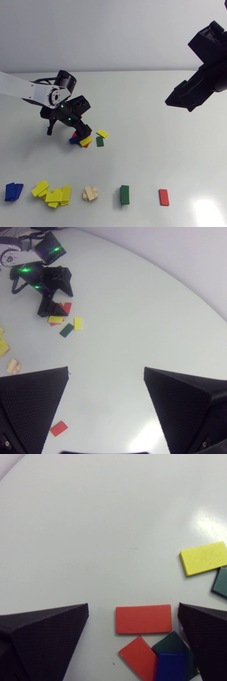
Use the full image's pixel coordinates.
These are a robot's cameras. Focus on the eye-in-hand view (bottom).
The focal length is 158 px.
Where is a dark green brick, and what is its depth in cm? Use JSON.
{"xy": [174, 643], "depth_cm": 10.4}
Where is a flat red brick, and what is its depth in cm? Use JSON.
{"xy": [144, 619], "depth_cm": 11.2}
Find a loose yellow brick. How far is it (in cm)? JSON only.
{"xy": [205, 558], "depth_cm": 11.6}
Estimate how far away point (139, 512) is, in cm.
14.3
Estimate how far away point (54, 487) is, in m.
0.18
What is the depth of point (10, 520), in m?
0.18
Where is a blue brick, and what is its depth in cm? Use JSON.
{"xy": [169, 673], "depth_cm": 9.1}
